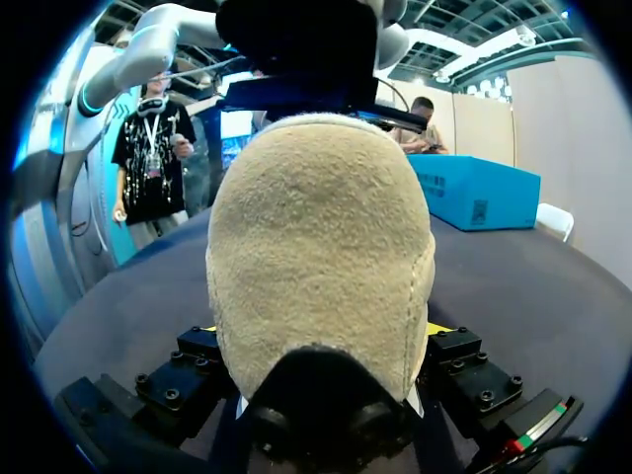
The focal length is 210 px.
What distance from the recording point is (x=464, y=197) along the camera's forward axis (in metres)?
0.319

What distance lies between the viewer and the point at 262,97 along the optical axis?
0.095m

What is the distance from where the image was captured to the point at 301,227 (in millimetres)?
54

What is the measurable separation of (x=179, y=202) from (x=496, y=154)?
114.70 inches

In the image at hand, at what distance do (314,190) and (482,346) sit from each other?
157 millimetres

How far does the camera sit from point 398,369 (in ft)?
0.178

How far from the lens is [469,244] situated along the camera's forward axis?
0.910ft

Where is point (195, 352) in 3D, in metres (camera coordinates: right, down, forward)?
(-0.055, 0.045, 0.063)

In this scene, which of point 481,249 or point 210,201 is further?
point 210,201

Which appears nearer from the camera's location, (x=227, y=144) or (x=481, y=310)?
(x=481, y=310)

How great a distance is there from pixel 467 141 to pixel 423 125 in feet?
8.686

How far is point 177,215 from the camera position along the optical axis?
94.5 centimetres

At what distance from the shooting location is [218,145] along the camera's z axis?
6.098ft

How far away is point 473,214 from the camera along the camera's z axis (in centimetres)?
32.1

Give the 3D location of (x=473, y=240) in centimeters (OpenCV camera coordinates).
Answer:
(24.4, -0.4, 29.3)

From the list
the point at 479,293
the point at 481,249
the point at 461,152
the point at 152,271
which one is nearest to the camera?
the point at 479,293

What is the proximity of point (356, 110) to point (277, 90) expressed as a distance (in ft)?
0.153

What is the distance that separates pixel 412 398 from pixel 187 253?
1.134 feet

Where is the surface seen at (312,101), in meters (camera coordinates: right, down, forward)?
(-0.010, -0.077, 0.094)

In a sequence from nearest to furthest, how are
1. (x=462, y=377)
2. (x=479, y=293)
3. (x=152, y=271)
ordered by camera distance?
(x=462, y=377), (x=479, y=293), (x=152, y=271)

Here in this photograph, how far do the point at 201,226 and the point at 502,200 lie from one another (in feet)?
2.184

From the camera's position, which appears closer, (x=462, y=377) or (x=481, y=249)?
(x=462, y=377)

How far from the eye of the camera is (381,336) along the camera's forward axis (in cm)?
5.3
